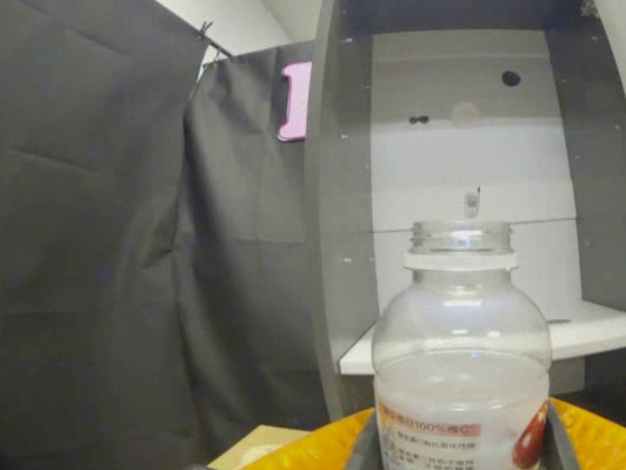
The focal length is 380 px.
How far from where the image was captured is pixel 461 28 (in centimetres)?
64.2

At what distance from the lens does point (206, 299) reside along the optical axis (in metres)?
1.14

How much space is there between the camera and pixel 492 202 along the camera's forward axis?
61.2cm

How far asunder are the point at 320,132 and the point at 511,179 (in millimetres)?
410

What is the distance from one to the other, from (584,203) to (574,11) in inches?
15.38

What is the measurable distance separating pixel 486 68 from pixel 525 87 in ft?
0.30

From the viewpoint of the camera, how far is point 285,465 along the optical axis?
0.343 ft

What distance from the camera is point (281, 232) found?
3.651 feet

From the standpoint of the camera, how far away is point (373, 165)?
688 mm

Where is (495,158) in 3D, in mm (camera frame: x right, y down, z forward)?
(328, -160, 613)

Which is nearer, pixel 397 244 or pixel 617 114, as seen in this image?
pixel 617 114

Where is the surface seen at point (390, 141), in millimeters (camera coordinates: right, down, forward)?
(140, -199, 681)

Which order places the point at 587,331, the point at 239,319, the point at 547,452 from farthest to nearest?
the point at 239,319, the point at 587,331, the point at 547,452

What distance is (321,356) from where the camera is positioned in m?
0.37

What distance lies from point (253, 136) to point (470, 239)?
123.3 cm

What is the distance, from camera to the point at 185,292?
1144 millimetres

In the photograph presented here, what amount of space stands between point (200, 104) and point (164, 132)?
207 mm

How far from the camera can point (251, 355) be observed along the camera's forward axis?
3.540 feet

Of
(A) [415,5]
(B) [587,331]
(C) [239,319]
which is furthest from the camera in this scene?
(C) [239,319]

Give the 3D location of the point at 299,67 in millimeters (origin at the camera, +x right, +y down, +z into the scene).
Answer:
(-94, -690, 1292)

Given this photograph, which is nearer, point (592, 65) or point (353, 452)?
point (353, 452)

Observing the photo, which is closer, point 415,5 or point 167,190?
point 415,5

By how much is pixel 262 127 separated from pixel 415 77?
699 mm
